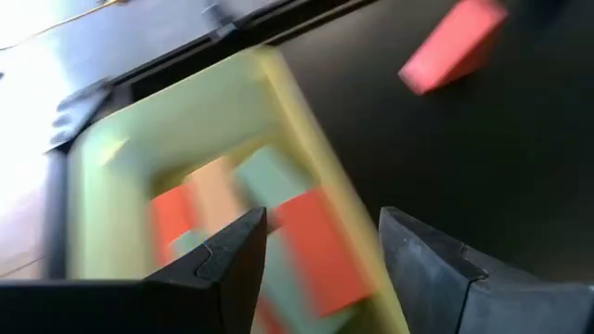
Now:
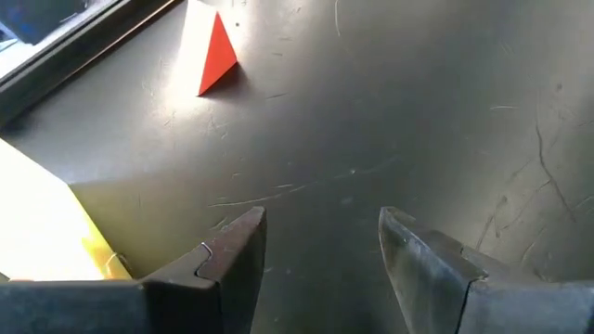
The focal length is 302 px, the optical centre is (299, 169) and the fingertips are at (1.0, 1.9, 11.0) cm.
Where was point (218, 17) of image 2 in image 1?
[496, 26]
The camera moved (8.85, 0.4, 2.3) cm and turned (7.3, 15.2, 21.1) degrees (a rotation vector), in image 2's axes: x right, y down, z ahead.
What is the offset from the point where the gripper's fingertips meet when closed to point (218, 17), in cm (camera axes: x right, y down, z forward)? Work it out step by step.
In image 1: (496, 26)
Lens distortion: small
With the camera's turn undone = (496, 26) rotated by (-7.3, -15.2, -21.1) degrees = (345, 44)
Disparity in x = 345 - 218 = 127 px
Pixels from centre = 345 - 299 = 46 px
Depth = (focal length × move right - pixels from centre × move ahead) / disparity = (302 × 8.85 - 46 × 2.3) / 127 = (2672.7 - 105.8) / 127 = 2566.9 / 127 = 20.2 cm
Right of the camera = (x - centre x) × depth / focal length = (218 - 299) × 20.2 / 302 = -5.4 cm
Down from the camera = (y - centre y) × depth / focal length = (17 - 169) × 20.2 / 302 = -10.2 cm
From the fingertips = (right, down, depth) - fingertips = (-5.4, -10.2, 20.2) - (1.0, 1.9, 11.0) = (-6.4, -12.1, 9.2) cm
Is that point where the fingertips would close? no
